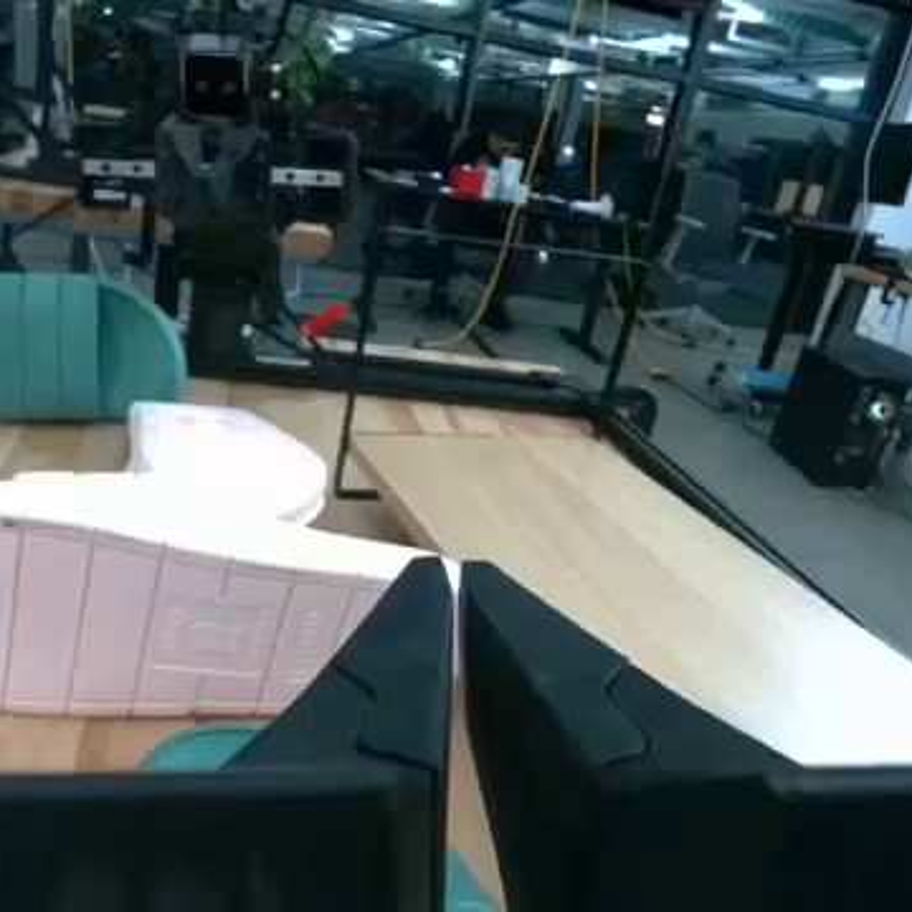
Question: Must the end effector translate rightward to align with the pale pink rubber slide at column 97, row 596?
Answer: no

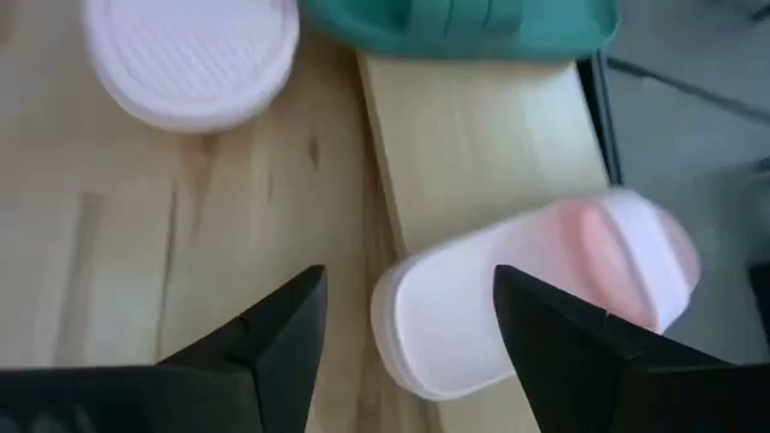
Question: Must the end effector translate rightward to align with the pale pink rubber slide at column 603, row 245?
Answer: yes

